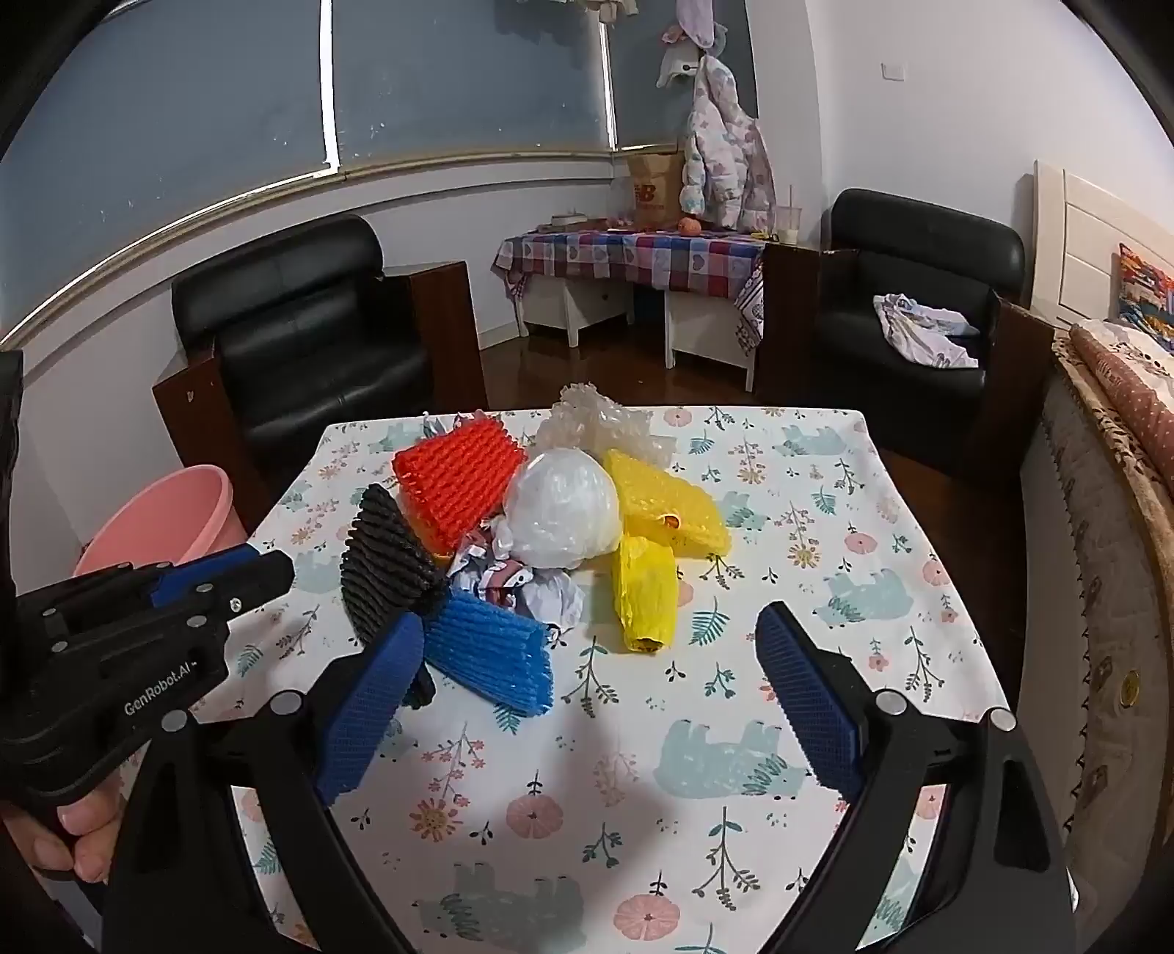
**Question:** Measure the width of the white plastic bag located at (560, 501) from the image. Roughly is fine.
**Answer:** 5 centimetres

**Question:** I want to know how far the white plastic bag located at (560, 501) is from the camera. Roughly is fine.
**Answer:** 21 centimetres

